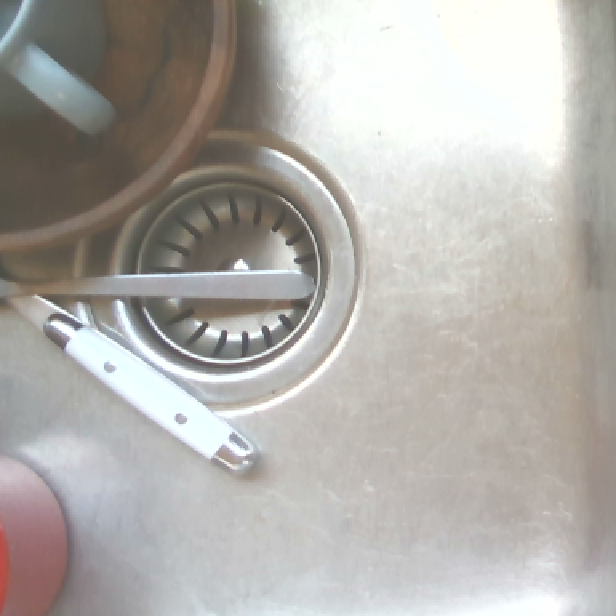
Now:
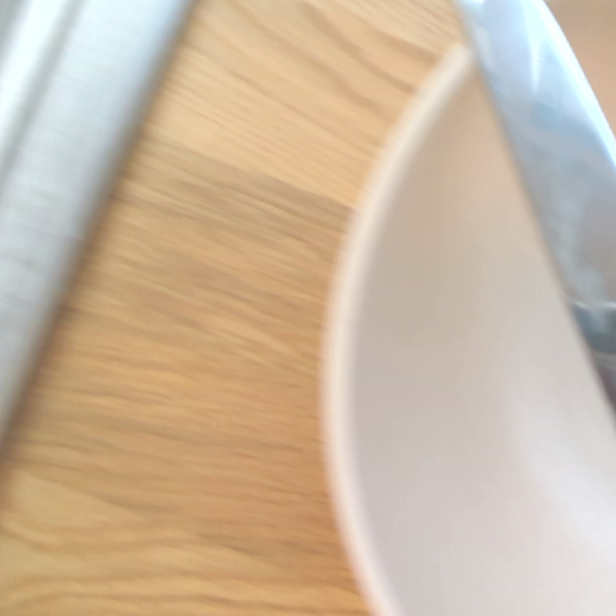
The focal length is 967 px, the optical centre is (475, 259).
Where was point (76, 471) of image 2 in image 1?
out of view
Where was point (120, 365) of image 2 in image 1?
out of view
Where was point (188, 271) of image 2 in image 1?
out of view
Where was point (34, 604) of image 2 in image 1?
out of view
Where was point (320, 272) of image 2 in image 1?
out of view
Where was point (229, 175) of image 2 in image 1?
out of view
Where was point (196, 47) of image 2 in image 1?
out of view
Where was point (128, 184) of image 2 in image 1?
out of view
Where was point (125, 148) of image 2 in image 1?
out of view
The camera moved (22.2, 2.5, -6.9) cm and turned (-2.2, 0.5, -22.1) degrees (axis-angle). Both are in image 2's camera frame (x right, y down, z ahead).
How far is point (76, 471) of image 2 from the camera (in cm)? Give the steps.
In image 1: out of view, so can't triangulate
Depth by eye ≈ 28.0 cm
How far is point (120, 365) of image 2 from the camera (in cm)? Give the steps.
In image 1: out of view, so can't triangulate
Depth by eye ≈ 28.1 cm
